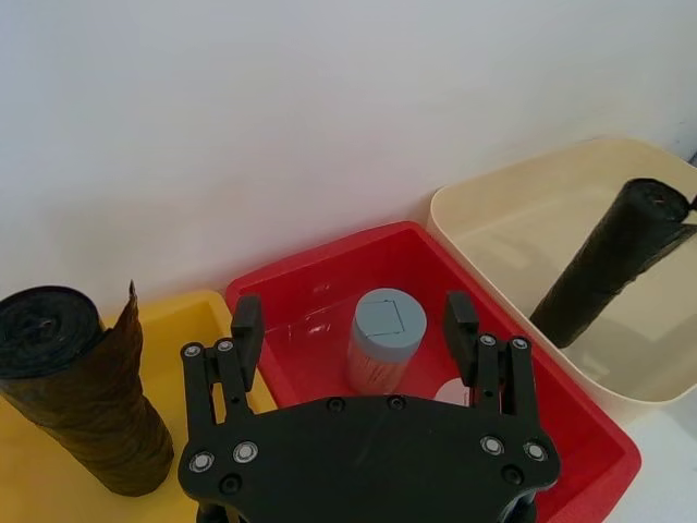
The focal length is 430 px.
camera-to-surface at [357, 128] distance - 0.314 m
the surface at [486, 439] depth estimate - 0.102 m
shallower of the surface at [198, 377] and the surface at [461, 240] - the surface at [198, 377]
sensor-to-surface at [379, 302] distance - 0.299 m
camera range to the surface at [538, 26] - 0.345 m
